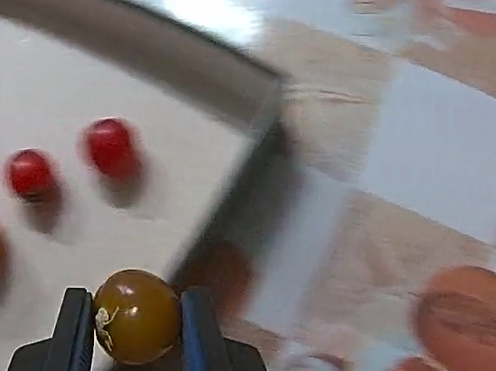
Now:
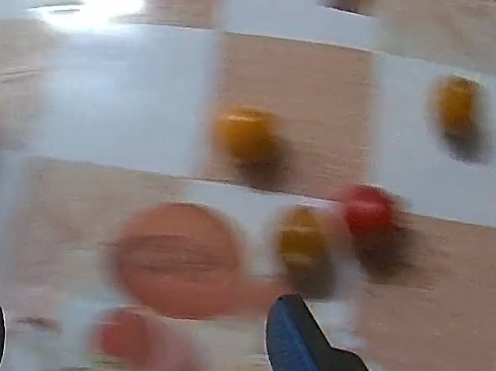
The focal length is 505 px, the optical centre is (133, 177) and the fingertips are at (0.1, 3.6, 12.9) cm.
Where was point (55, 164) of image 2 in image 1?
[376, 203]
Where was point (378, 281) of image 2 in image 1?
out of view
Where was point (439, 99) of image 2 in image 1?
out of view
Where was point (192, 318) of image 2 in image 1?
out of view
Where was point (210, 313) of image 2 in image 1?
out of view
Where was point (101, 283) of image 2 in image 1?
[406, 330]
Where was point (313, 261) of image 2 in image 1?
out of view
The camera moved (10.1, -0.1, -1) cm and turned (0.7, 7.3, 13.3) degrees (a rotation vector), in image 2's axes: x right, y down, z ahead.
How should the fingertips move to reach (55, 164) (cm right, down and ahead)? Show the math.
Same point in image 1: (376, 203)
Lens distortion: too large to triangulate
Depth ≈ 19.9 cm
Right of the camera = (x - centre x) * depth / focal length = (55 - 133) * 19.9 / 505 = -3.1 cm
Down from the camera = (y - centre y) * depth / focal length = (164 - 177) * 19.9 / 505 = -0.5 cm
From the fingertips = (right, down, depth) - fingertips = (-3.1, -0.5, 19.9) - (0.1, 3.6, 12.9) = (-3.2, -4.1, 7.0) cm
Between the fingers? no
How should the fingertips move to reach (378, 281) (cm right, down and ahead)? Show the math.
Same point in image 1: out of view, so can't triangulate
Depth ≈ 16.1 cm
Right of the camera ≈ 8.7 cm
Down from the camera ≈ 3.7 cm
From the fingertips = (right, down, depth) - fingertips = (8.7, 3.7, 16.1) - (0.1, 3.6, 12.9) = (8.6, 0.1, 3.2) cm
Between the fingers? no
